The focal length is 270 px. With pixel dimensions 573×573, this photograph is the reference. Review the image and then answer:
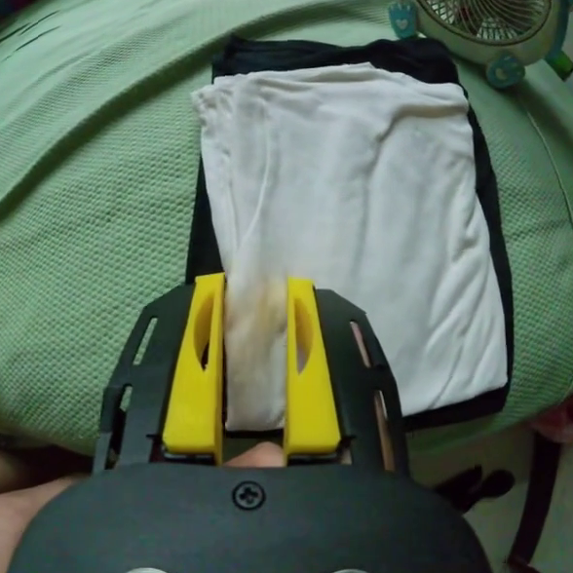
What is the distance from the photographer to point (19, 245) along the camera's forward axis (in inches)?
9.28

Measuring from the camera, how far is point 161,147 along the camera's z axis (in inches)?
10.03

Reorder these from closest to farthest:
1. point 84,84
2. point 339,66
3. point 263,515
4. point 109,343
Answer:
point 263,515
point 109,343
point 339,66
point 84,84

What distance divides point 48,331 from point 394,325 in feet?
1.10

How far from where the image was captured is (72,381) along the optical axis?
204mm

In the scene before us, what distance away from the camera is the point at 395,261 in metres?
0.22

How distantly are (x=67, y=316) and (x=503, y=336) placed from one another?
43.7 centimetres

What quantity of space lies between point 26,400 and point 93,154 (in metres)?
0.30

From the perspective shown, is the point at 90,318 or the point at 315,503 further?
the point at 90,318

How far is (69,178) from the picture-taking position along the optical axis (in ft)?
0.83

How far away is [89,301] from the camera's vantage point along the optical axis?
22.6cm

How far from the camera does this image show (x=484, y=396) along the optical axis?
220 mm

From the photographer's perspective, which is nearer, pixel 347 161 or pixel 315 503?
pixel 315 503

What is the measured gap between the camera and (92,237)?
241mm

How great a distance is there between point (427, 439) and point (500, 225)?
0.776 feet

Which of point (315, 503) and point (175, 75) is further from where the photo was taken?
point (175, 75)

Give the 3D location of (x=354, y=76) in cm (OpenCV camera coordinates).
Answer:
(7.9, -22.6, 24.3)

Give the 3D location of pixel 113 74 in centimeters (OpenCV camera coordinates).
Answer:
(-26.2, -33.7, 29.6)

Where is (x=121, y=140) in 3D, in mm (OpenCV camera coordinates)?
(-192, -175, 259)

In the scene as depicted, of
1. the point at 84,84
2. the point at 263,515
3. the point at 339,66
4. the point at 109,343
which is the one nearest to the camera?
the point at 263,515

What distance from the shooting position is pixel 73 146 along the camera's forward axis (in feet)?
0.84

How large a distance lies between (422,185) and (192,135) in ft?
0.79

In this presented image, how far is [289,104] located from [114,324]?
27.1cm
